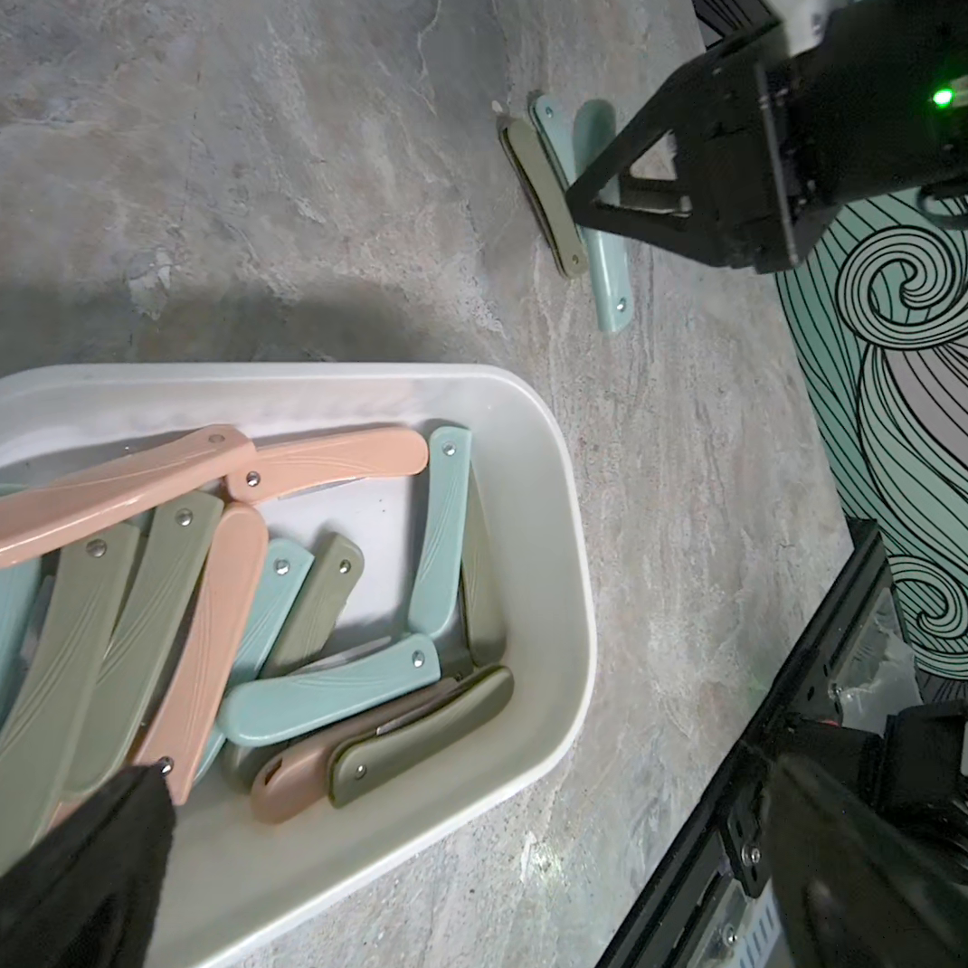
How far would my fingertips travel in a straight line to get to the white storage box at x=571, y=550? Reply in plain English.
Around 0.20 meters, I'd say.

I need to line up with the olive knife at x=547, y=211. How far sideways? Reply in plain English.
Around 0.06 meters to the right.

please estimate depth for the olive knife at x=547, y=211
Reply in plain English.
Around 0.40 meters.

